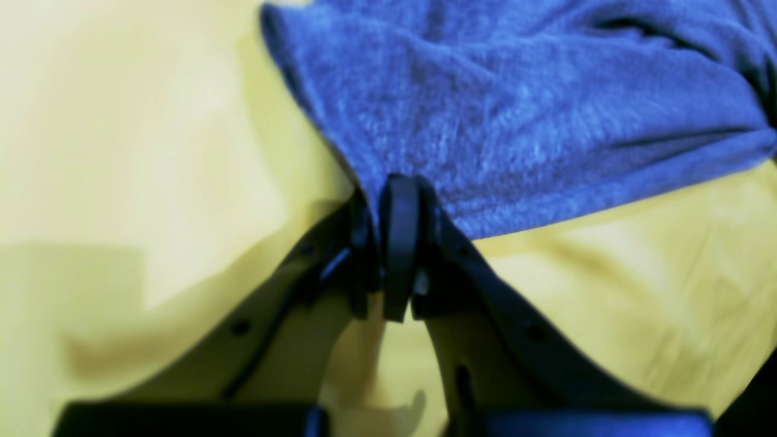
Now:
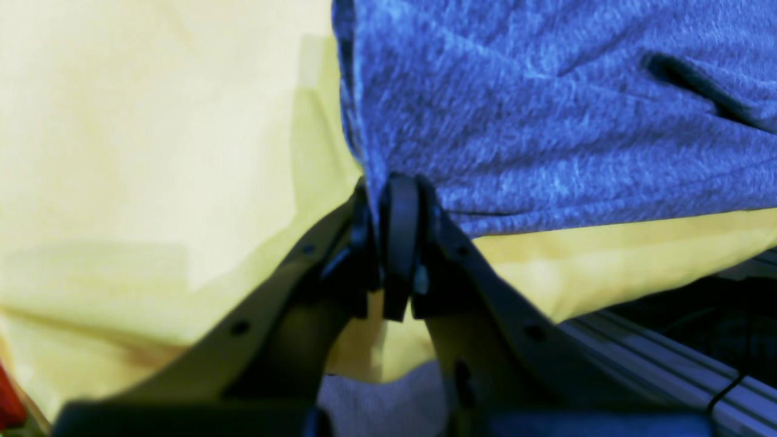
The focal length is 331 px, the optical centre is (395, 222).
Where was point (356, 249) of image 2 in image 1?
on the gripper
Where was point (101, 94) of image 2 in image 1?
out of view
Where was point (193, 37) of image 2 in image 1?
out of view
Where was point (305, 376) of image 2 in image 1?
on the gripper
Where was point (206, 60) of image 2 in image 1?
out of view
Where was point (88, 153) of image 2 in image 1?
out of view
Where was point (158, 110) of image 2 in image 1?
out of view
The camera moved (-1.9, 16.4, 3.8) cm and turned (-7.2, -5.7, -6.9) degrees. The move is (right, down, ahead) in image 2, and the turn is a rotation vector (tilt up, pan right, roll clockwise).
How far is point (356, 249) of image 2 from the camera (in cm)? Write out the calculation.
Match in image 1: it moves with the camera, so can't triangulate
Estimated depth: about 8.9 cm
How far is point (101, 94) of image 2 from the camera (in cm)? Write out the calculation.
Match in image 1: out of view, so can't triangulate
Estimated depth: about 9.1 cm
